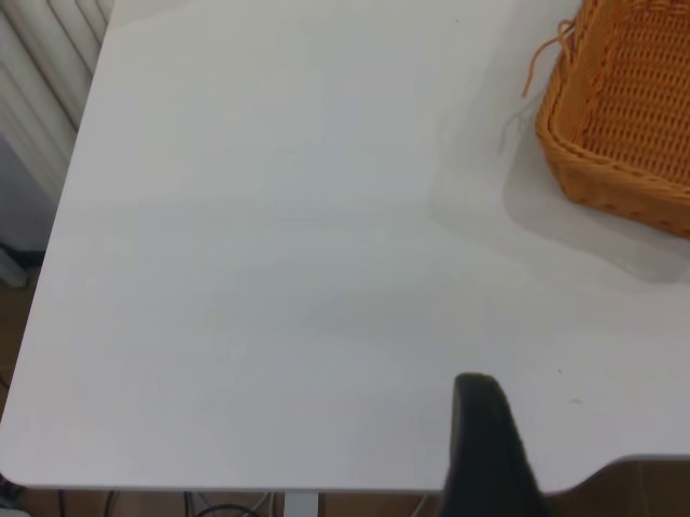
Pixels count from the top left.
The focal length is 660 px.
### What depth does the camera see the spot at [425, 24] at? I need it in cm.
Depth: 67.5 centimeters.

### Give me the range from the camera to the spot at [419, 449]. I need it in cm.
I'd estimate 47.5 centimeters.

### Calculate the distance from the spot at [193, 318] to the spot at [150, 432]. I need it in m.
It comes to 0.095 meters.

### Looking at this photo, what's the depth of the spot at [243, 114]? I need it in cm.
Roughly 63.8 centimeters.

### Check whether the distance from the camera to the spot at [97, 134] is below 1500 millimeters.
Yes.

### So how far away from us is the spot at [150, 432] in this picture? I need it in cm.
49.9 centimeters from the camera.

